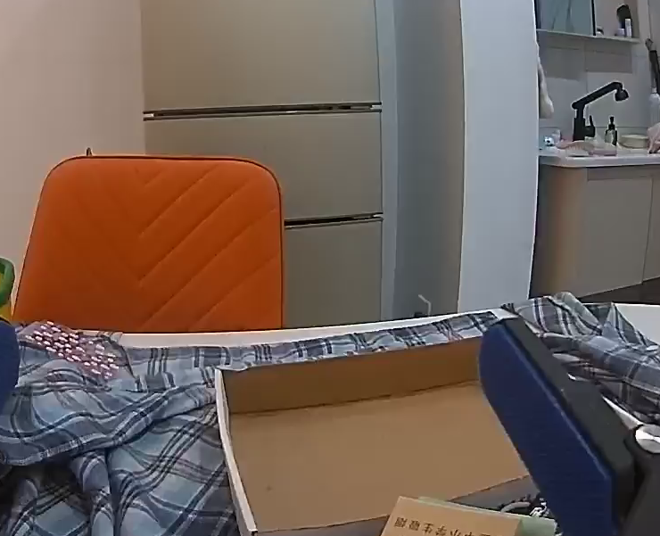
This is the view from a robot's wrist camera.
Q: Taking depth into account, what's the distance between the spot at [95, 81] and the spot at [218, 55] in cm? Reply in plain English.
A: Roughly 61.5 cm in a straight line.
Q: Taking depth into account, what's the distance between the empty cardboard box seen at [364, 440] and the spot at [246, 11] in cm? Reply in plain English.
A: Roughly 95.4 cm in a straight line.
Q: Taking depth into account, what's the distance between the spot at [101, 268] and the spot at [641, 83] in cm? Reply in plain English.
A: Roughly 216.6 cm in a straight line.
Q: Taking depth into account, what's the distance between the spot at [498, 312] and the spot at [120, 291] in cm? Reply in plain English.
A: Roughly 45.1 cm in a straight line.
